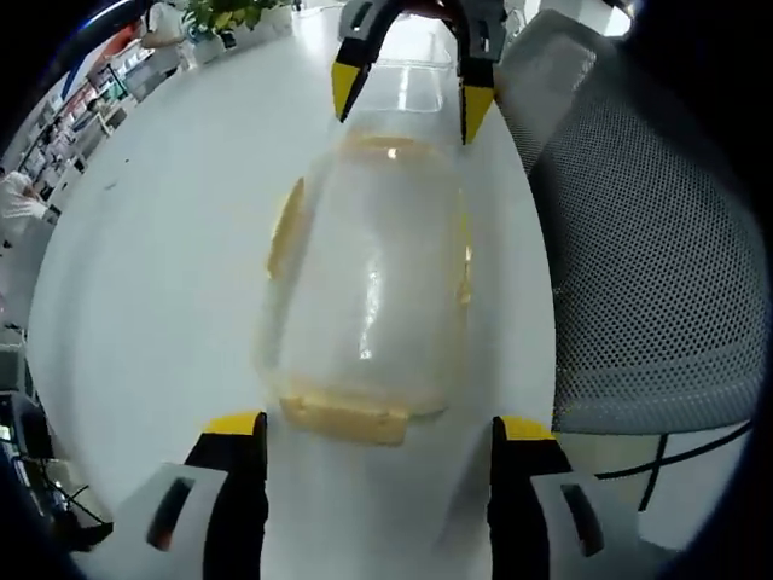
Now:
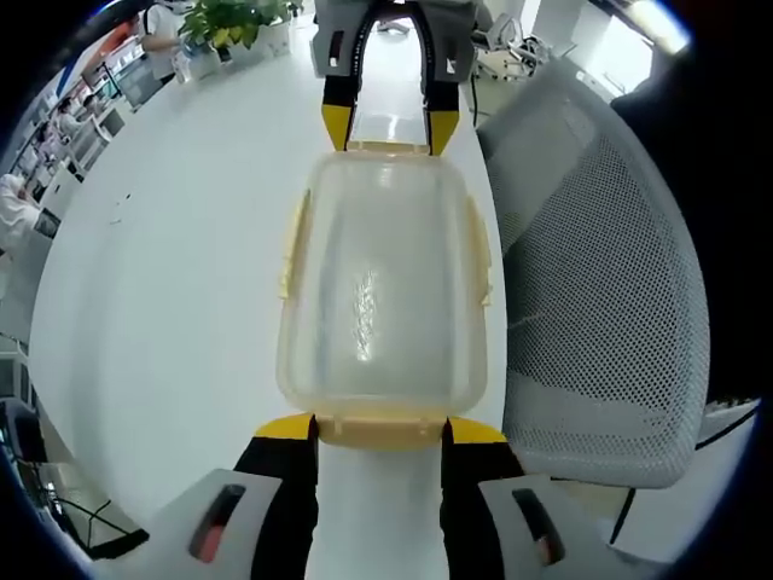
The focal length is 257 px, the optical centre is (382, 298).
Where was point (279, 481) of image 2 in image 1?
on the gripper
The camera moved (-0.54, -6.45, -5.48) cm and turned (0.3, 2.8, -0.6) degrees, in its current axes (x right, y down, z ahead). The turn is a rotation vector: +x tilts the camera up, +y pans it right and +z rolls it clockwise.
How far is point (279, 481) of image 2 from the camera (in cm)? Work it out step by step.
Match in image 1: it moves with the camera, so can't triangulate
Depth by eye: about 5.7 cm
